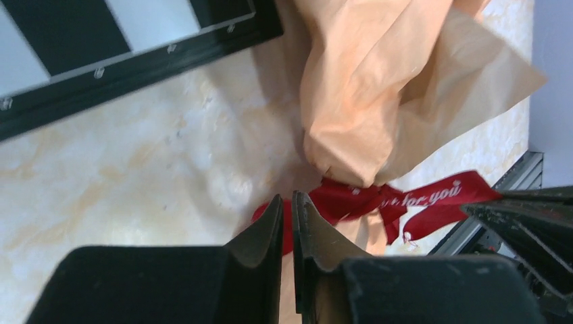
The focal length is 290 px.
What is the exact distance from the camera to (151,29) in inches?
5.51

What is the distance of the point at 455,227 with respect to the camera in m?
0.42

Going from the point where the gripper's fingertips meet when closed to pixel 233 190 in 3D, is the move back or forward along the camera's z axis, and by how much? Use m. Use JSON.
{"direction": "forward", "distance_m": 0.053}

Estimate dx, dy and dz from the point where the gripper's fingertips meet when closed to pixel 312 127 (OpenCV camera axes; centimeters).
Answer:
(1.2, -3.8, 1.2)

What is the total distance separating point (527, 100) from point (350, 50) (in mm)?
528

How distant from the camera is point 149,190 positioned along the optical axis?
171mm

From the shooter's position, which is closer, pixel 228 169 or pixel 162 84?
pixel 162 84

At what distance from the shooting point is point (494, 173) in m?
0.47

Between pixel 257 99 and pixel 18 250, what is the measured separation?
0.15m

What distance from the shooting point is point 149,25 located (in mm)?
139

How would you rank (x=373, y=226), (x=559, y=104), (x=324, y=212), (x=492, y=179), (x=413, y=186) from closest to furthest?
1. (x=324, y=212)
2. (x=373, y=226)
3. (x=413, y=186)
4. (x=492, y=179)
5. (x=559, y=104)

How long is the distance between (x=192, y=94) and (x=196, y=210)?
7.4cm

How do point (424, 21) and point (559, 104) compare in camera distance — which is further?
point (559, 104)

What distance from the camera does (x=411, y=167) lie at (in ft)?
0.59

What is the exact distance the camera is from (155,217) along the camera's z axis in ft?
0.58

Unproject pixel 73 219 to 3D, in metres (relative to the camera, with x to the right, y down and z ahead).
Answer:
(-0.114, 0.030, 0.151)

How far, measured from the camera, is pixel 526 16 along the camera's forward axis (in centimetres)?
43.8

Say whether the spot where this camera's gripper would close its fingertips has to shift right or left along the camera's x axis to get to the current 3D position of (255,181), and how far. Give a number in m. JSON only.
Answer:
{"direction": "left", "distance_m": 0.026}

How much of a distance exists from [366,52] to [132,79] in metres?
0.11

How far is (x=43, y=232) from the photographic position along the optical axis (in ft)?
0.48

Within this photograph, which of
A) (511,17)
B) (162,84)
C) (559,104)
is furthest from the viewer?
(559,104)

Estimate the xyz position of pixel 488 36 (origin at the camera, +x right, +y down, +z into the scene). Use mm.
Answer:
(99, -63, 145)

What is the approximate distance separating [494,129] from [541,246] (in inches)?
12.22

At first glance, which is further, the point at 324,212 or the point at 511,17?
the point at 511,17

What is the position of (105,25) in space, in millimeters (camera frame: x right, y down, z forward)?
(-83, -61, 129)

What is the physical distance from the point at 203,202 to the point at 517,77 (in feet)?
0.60

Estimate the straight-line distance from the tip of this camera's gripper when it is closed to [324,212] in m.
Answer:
0.05
